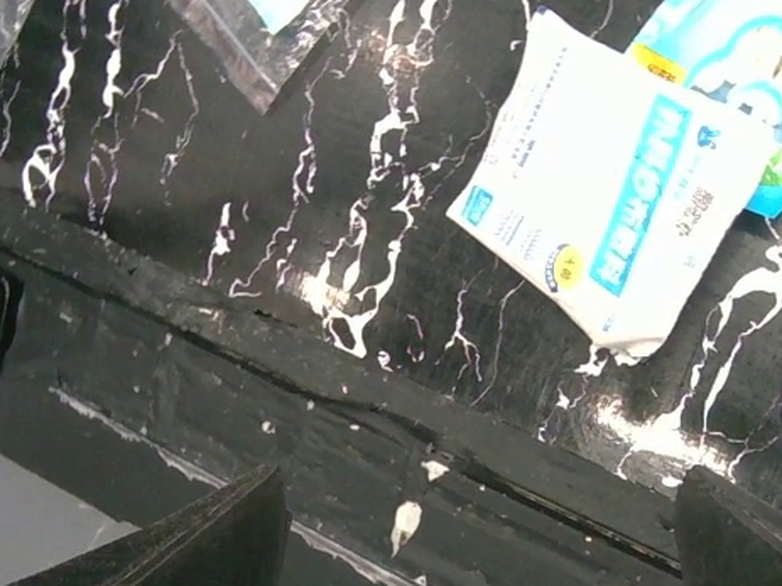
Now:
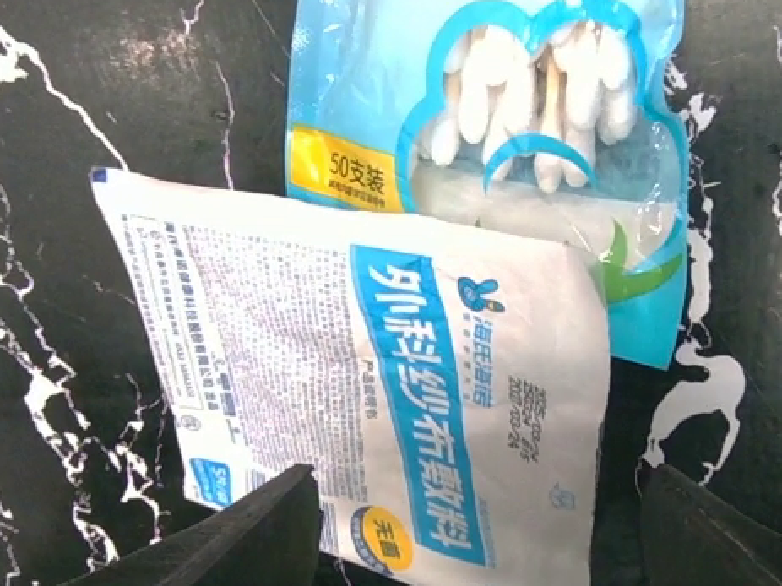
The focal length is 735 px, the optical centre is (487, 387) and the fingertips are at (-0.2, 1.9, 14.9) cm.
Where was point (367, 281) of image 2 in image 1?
[654, 113]
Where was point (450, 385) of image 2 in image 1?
[662, 184]
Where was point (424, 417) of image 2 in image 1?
[636, 199]
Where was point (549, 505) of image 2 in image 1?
[679, 265]
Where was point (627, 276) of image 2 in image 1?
[772, 173]
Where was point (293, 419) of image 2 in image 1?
[557, 179]
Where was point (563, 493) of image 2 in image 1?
[690, 260]
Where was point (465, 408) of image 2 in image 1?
[662, 199]
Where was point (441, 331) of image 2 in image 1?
[674, 152]
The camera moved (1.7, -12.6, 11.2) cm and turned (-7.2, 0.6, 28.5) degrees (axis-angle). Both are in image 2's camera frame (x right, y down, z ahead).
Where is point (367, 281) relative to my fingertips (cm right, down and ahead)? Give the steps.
Match in image 1: (654, 113)
Lens distortion: small
With the camera's turn undone = (654, 113) rotated by (7.2, -0.6, -28.5) degrees = (473, -43)
Parallax in y = -43 − 281 = -324 px
Pixels from centre = -43 − 387 = -430 px
Depth = (focal length × move down − pixels from centre × move ahead) ÷ parallax = (735 × (-12.6) − (-430) × 11.2) ÷ (-324) = (-9261 − (-4816)) ÷ (-324) = -4445 ÷ (-324) = 13.7 cm
Right of the camera = (x − centre x) × depth ÷ focal length = (367 − 487) × 13.7 ÷ 735 = -2.2 cm
Down from the camera = (y − centre y) × depth ÷ focal length = (281 − 387) × 13.7 ÷ 735 = -2.0 cm
From the fingertips = (right, down, depth) − fingertips = (-2.2, -2.0, 13.7) − (-0.2, 1.9, 14.9) = (-2.0, -3.9, -1.2) cm
If I closed now, would that point be between the fingertips? no
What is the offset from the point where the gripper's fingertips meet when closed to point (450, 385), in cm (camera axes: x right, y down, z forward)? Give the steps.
Match in image 1: (662, 184)
Lens distortion: small
With the camera's turn undone = (662, 184) rotated by (7.2, -0.6, -28.5) degrees = (516, 23)
Parallax in y = 23 − 385 = -362 px
Pixels from centre = 23 − 387 = -364 px
Depth = (focal length × move down − pixels from centre × move ahead) ÷ parallax = (735 × (-12.6) − (-364) × 11.2) ÷ (-362) = (-9261 − (-4076.8)) ÷ (-362) = -5184.2 ÷ (-362) = 14.3 cm
Right of the camera = (x − centre x) × depth ÷ focal length = (450 − 487) × 14.3 ÷ 735 = -0.7 cm
Down from the camera = (y − centre y) × depth ÷ focal length = (385 − 387) × 14.3 ÷ 735 = 0.0 cm
From the fingertips = (right, down, depth) − fingertips = (-0.7, 0.0, 14.3) − (-0.2, 1.9, 14.9) = (-0.5, -1.9, -0.6) cm
If I closed now, would that point be between the fingertips? maybe
